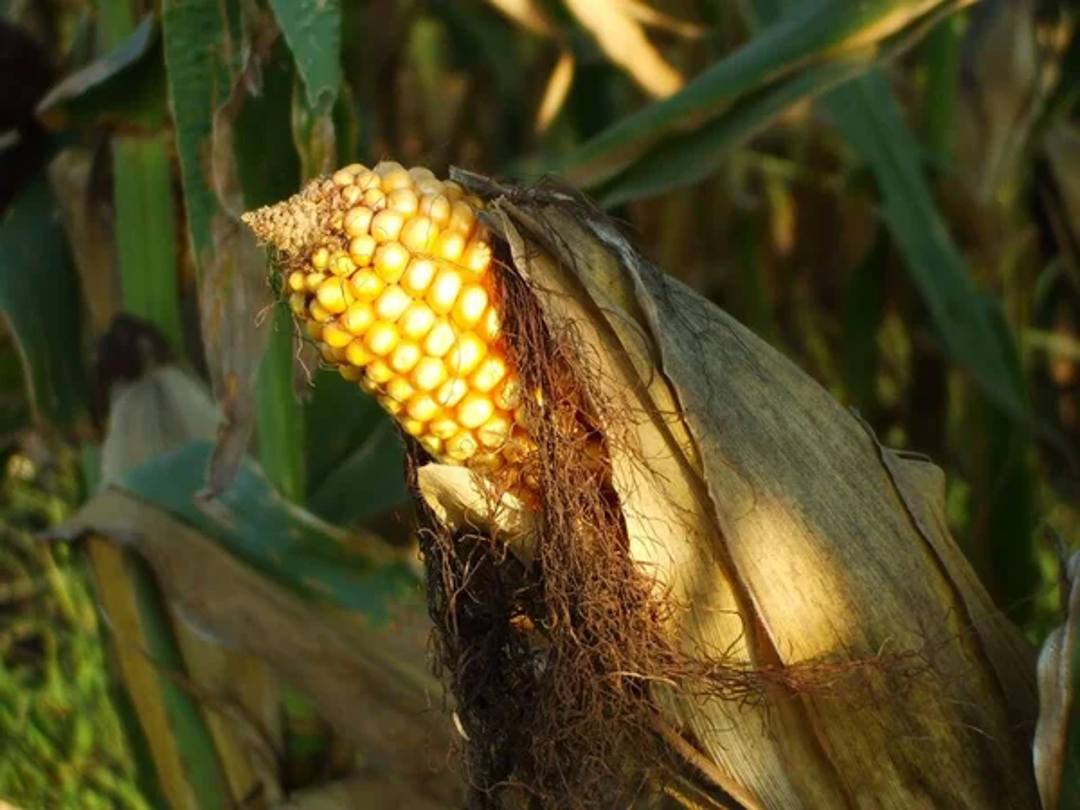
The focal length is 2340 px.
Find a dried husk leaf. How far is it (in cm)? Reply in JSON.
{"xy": [785, 546], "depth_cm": 50.7}
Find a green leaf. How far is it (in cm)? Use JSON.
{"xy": [276, 533], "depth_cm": 69.0}
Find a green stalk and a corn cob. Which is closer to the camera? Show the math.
Green stalk: at (148, 231), depth ~ 75.3 cm
Corn cob: at (404, 306), depth ~ 48.2 cm
Comparison: 48.2 < 75.3
Answer: corn cob
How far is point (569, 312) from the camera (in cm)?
50.1
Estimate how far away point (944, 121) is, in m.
0.99
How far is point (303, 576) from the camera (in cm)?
68.3
